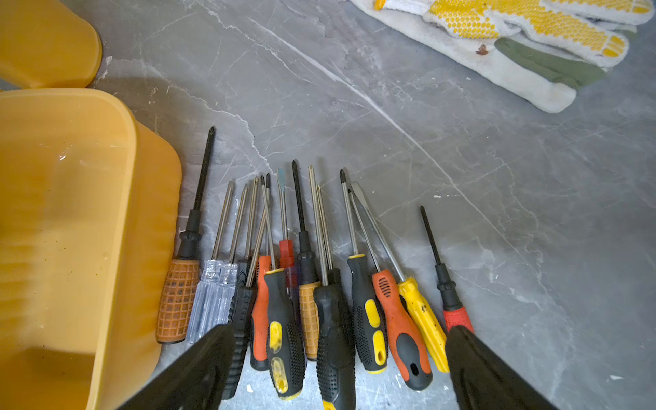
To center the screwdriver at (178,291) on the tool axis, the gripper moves 132 mm to the left and 59 mm down.
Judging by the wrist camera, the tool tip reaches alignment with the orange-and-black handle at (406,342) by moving down.
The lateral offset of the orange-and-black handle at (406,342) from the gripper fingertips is 55 mm to the right.
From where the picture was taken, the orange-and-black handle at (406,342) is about 175 mm away.
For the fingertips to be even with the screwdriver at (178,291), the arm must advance 81 mm.
